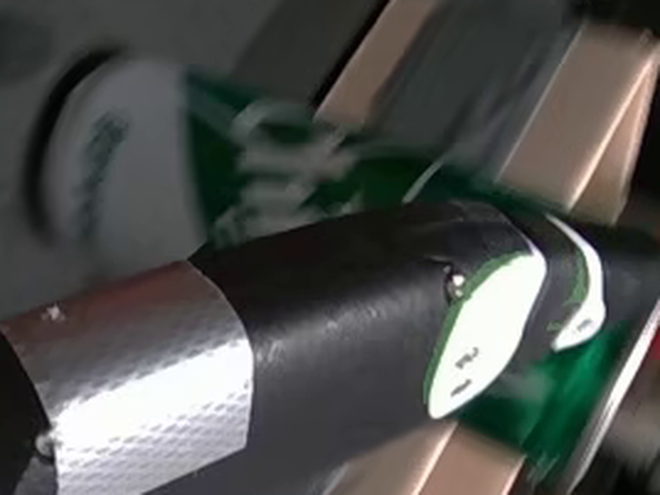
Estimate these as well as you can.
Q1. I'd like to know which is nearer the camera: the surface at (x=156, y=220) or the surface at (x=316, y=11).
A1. the surface at (x=156, y=220)

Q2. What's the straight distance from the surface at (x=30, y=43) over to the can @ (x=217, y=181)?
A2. 49 millimeters

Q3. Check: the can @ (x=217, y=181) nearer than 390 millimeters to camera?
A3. yes

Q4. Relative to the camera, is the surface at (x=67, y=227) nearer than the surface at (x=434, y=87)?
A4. yes

